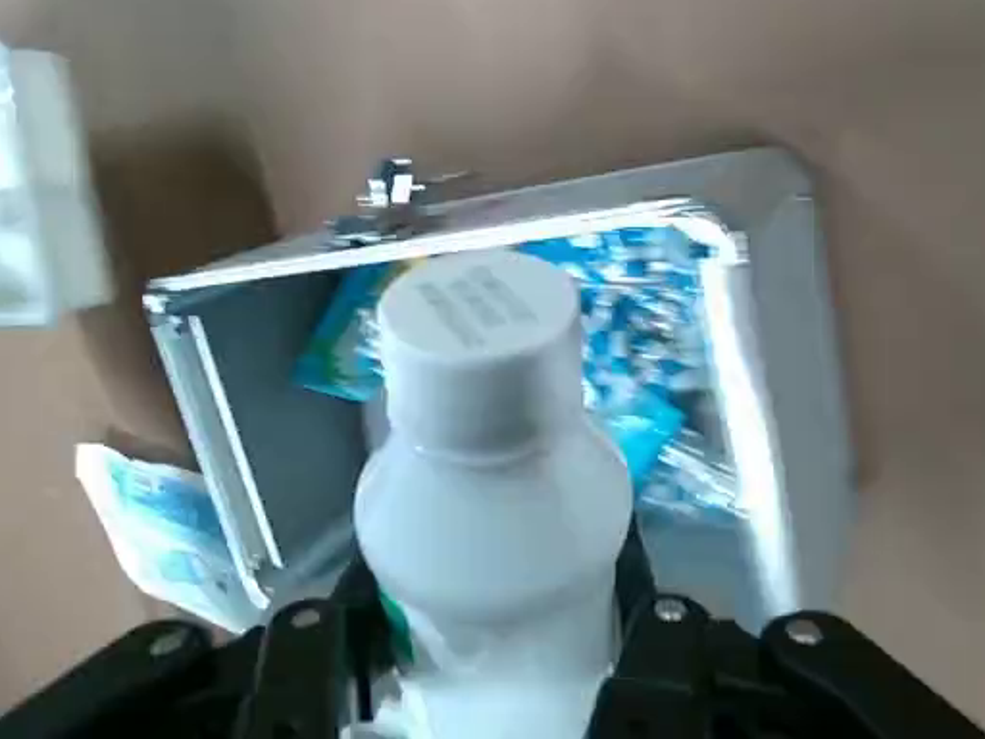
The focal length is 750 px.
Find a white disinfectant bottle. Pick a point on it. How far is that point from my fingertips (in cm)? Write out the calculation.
Where the fingertips would meet: at (511, 541), depth ≈ 15.6 cm
White disinfectant bottle: at (493, 470), depth ≈ 10.4 cm
Forward = object depth - fingertip depth = 10.4 - 15.6 = -5.2 cm
Right of the fingertips ≈ 0.0 cm
Down from the fingertips ≈ -2.8 cm
Distance = √(forward² + right² + down²) = √((-5.2)² + 0.0² + (-2.8)²) = 5.9 cm
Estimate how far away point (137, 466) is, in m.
0.565
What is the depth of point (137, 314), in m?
0.525
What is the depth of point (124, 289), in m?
0.522
